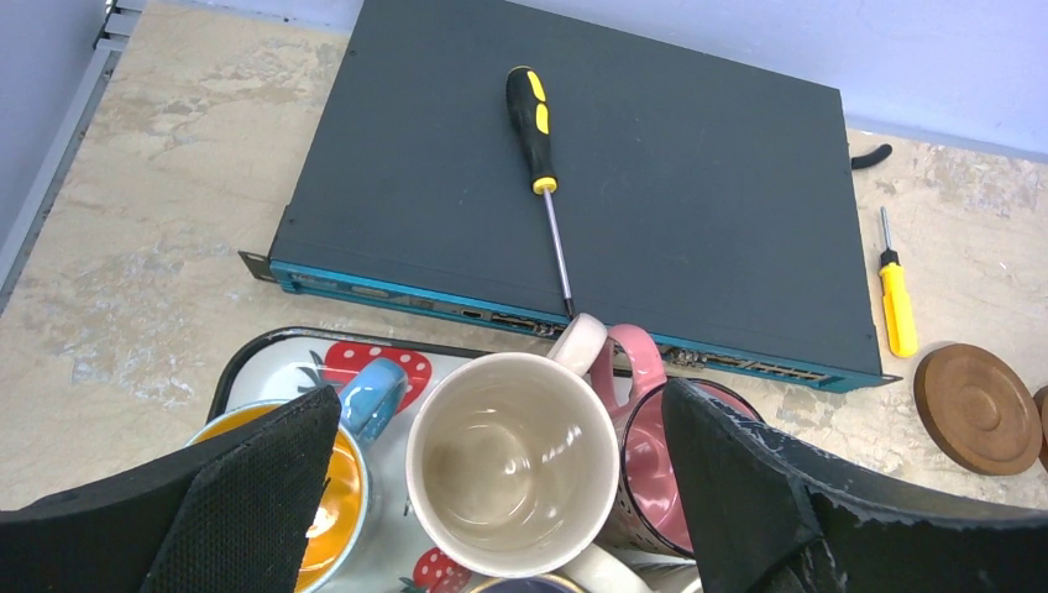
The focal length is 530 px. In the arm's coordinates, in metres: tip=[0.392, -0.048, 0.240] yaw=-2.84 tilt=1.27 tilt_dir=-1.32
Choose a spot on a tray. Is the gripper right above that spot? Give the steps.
Tray: pixel (295, 358)
Going straight down, the gripper lands at: (454, 478)
Offset right in the picture: about -0.110 m
Offset up in the picture: about 0.072 m
Picture right, in the arm's axes = (cos(yaw), sin(yaw)) = (cos(-2.84), sin(-2.84)) = (-0.955, -0.297)
Picture up, in the arm's axes = (-sin(yaw), cos(yaw)) = (0.297, -0.955)
Move = offset right * picture right + offset up * picture up = -0.110 * (-0.955, -0.297) + 0.072 * (0.297, -0.955) = (0.126, -0.036) m
New position = tip + move = (0.392, -0.048) + (0.126, -0.036) = (0.518, -0.084) m
Length of the move = sqrt(0.126^2 + (-0.036)^2) = 0.131 m
Lined up (within 0.02 m)? 0.131 >= 0.02, so no
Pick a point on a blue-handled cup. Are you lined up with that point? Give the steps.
Blue-handled cup: pixel (372, 394)
Going straight down, the gripper lands at: (454, 478)
Offset right in the picture: about -0.048 m
Offset up in the picture: about 0.028 m
Picture right, in the arm's axes = (cos(yaw), sin(yaw)) = (cos(-2.84), sin(-2.84)) = (-0.955, -0.297)
Picture up, in the arm's axes = (-sin(yaw), cos(yaw)) = (0.297, -0.955)
Move = offset right * picture right + offset up * picture up = -0.048 * (-0.955, -0.297) + 0.028 * (0.297, -0.955) = (0.054, -0.012) m
New position = tip + move = (0.392, -0.048) + (0.054, -0.012) = (0.446, -0.060) m
Length of the move = sqrt(0.054^2 + (-0.012)^2) = 0.055 m
Lined up (within 0.02 m)? 0.055 >= 0.02, so no
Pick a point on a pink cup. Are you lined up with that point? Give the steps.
Pink cup: pixel (645, 525)
Going straight down, the gripper lands at: (454, 478)
Offset right in the picture: about 0.080 m
Offset up in the picture: about -0.031 m
Picture right, in the arm's axes = (cos(yaw), sin(yaw)) = (cos(-2.84), sin(-2.84)) = (-0.955, -0.297)
Picture up, in the arm's axes = (-sin(yaw), cos(yaw)) = (0.297, -0.955)
Move = offset right * picture right + offset up * picture up = 0.080 * (-0.955, -0.297) + (-0.031) * (0.297, -0.955) = (-0.086, 0.006) m
New position = tip + move = (0.392, -0.048) + (-0.086, 0.006) = (0.306, -0.042) m
Length of the move = sqrt((-0.086)^2 + 0.006^2) = 0.086 m
Lined up (within 0.02 m)? 0.086 >= 0.02, so no
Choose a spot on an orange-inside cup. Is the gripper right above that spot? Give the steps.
Orange-inside cup: pixel (336, 519)
Going straight down, the gripper lands at: (454, 478)
Offset right in the picture: about -0.055 m
Offset up in the picture: about -0.030 m
Picture right, in the arm's axes = (cos(yaw), sin(yaw)) = (cos(-2.84), sin(-2.84)) = (-0.955, -0.297)
Picture up, in the arm's axes = (-sin(yaw), cos(yaw)) = (0.297, -0.955)
Move = offset right * picture right + offset up * picture up = -0.055 * (-0.955, -0.297) + (-0.030) * (0.297, -0.955) = (0.044, 0.045) m
New position = tip + move = (0.392, -0.048) + (0.044, 0.045) = (0.436, -0.003) m
Length of the move = sqrt(0.044^2 + 0.045^2) = 0.063 m
Lined up (within 0.02 m)? 0.063 >= 0.02, so no
